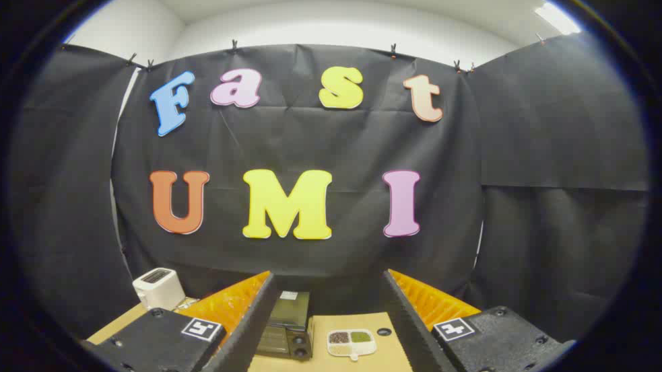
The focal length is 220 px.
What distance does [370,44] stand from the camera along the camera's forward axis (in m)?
0.866

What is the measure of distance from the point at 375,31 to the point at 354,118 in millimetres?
677

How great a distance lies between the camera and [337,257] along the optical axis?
81.9cm

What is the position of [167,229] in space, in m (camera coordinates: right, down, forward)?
(-0.738, 0.217, 0.748)

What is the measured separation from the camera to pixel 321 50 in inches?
33.10

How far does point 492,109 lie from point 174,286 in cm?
168.9

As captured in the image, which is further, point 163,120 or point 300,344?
point 163,120

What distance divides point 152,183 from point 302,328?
933 mm

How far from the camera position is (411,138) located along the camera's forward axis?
86.4cm

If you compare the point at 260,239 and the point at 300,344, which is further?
the point at 260,239

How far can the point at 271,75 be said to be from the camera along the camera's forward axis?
2.727 ft

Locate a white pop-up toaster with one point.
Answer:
(158, 286)

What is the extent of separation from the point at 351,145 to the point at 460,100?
0.650 m

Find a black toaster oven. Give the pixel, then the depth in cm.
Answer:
(286, 332), 40.9 cm

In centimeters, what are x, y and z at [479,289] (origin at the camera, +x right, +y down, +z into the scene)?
(71.4, 56.4, 72.8)

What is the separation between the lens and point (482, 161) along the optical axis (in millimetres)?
845

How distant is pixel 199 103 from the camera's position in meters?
0.796

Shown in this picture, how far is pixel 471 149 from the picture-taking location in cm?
84.8

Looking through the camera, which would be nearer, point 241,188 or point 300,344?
point 300,344

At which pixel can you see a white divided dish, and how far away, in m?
[352, 342], 0.531 m
